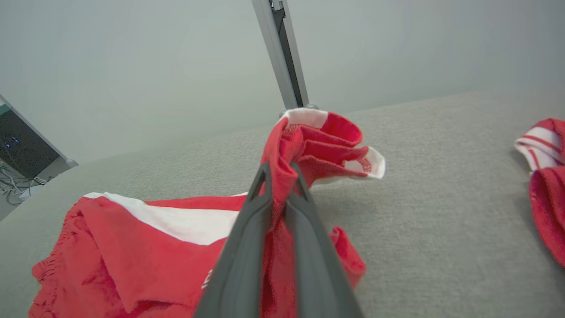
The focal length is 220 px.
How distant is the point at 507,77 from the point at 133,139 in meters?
1.119

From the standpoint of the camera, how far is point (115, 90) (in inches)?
25.59

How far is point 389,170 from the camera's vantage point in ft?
0.669

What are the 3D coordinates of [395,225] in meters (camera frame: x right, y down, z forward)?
(0.085, 0.052, 0.161)

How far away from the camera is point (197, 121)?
0.689 metres

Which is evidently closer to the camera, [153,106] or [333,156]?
[333,156]

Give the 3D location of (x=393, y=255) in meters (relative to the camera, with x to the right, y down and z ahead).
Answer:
(0.076, 0.068, 0.146)

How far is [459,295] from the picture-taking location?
0.392ft

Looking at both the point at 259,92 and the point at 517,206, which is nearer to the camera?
the point at 517,206

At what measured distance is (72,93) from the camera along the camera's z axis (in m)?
0.675

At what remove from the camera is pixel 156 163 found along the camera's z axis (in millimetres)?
365

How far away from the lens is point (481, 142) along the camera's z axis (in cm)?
20.1

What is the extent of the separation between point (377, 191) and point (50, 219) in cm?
46.1

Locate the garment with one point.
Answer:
(133, 247)

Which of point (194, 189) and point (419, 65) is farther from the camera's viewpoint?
point (419, 65)

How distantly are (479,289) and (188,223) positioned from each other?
205 mm

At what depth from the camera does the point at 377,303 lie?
0.421 feet
